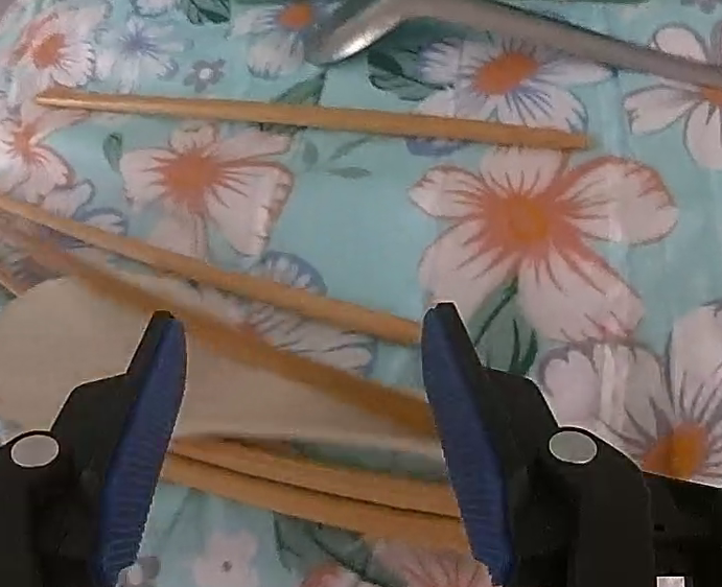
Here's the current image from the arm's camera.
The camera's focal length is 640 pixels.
**Question:** For the surface at column 18, row 228 and the surface at column 614, row 27, which is farther from the camera?
**Answer:** the surface at column 18, row 228

**Question:** Find the depth of the surface at column 215, row 333.
**Answer:** 17.2 centimeters

**Question:** From where the camera stands, is the surface at column 265, row 380 or the surface at column 186, row 92 closer?
**Answer:** the surface at column 265, row 380

**Question:** Need depth of the surface at column 342, row 396 from the camera.
**Answer:** 15.2 centimeters

**Question:** Would the surface at column 583, row 499 be more than 4.2 centimeters from the camera in this shot? True or false?
**Answer:** true

**Question:** Using depth, how far is the surface at column 215, row 333 from the surface at column 614, row 27?
**Answer:** 15.5 centimeters

